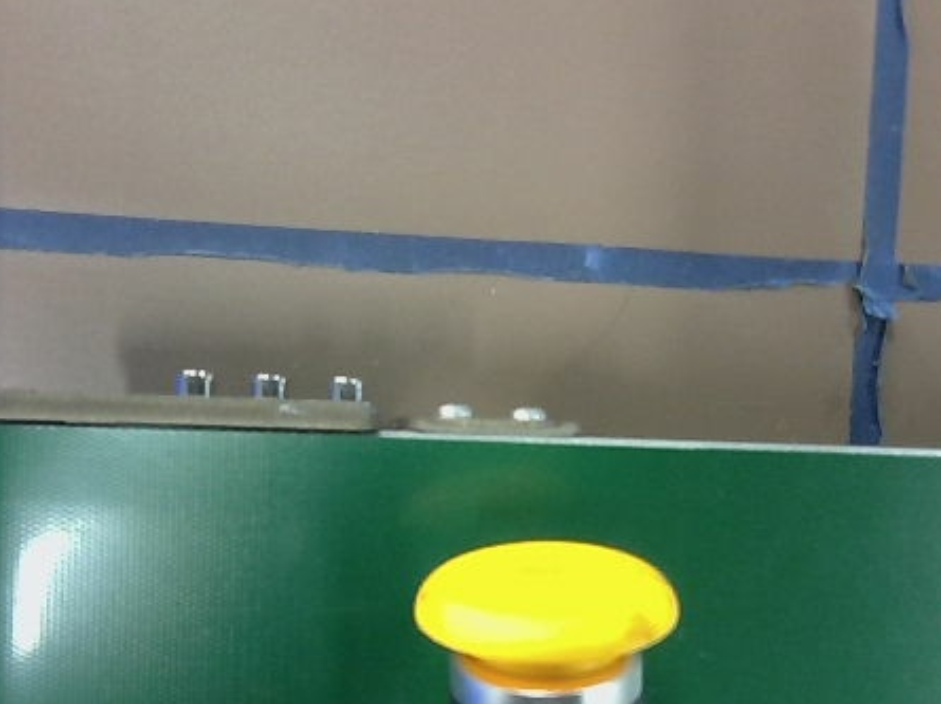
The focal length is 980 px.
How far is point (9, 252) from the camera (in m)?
0.243
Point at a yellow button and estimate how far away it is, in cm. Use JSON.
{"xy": [544, 609], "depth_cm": 14.1}
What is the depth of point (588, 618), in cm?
14.0
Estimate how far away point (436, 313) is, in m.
0.255
